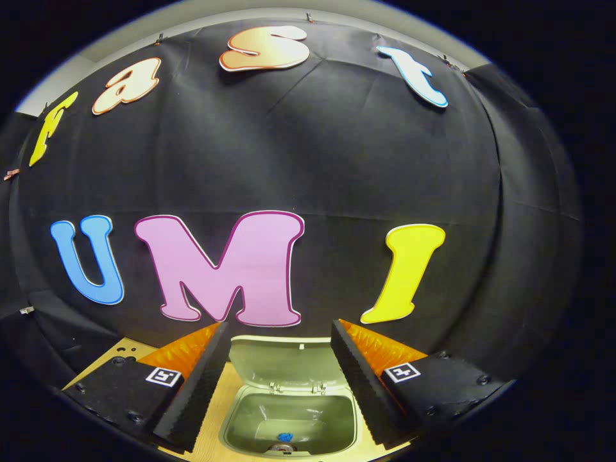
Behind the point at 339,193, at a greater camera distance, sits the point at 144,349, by 117 mm.
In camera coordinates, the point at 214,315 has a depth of 401 mm.
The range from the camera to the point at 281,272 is 388 mm.
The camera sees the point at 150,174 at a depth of 304 mm.
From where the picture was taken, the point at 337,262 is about 399 mm away.
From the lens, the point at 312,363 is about 207 mm away.
